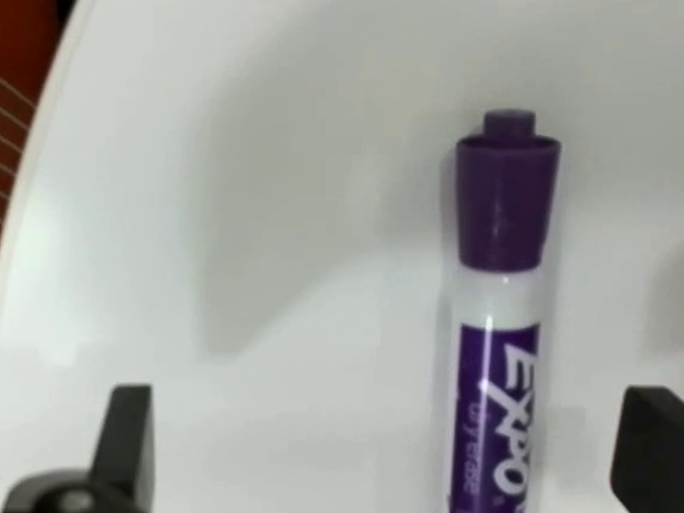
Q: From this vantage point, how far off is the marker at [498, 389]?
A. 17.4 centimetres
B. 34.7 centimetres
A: A.
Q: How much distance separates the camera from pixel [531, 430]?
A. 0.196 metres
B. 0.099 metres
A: A.
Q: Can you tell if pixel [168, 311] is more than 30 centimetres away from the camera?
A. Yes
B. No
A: B.
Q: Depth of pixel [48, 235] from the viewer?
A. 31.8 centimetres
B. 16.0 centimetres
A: B.
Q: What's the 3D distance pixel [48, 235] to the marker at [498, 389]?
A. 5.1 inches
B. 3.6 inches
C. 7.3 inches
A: B.
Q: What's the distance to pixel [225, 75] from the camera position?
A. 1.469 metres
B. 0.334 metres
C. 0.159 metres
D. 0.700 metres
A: C.
